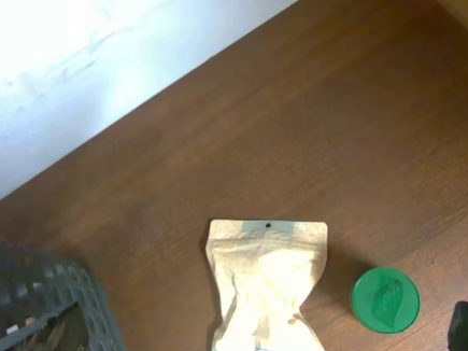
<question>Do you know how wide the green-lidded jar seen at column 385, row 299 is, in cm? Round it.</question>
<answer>7</answer>
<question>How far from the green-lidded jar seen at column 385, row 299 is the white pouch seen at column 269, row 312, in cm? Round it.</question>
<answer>13</answer>
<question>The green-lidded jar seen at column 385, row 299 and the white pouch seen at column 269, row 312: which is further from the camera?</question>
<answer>white pouch</answer>
